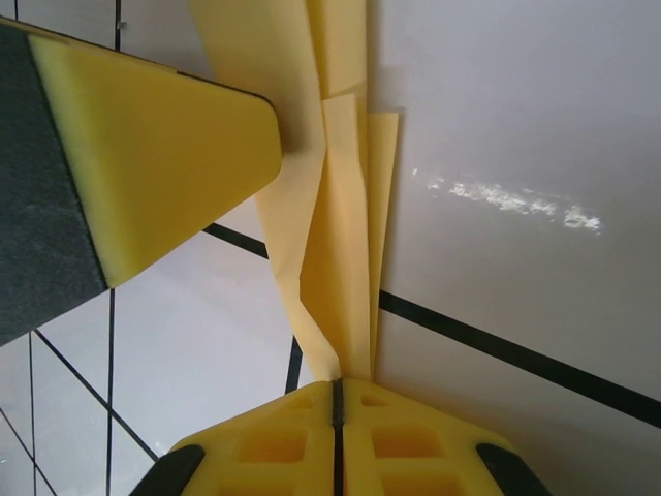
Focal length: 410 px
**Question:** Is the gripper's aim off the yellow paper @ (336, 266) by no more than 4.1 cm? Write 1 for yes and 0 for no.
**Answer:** 1

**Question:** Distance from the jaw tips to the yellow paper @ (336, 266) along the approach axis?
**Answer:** Roughly 1 cm

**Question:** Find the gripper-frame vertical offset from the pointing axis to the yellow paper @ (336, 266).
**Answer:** Up 3 cm

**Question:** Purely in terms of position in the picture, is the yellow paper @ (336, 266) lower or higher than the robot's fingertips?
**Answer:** Higher

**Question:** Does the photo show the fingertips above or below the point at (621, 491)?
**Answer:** Above

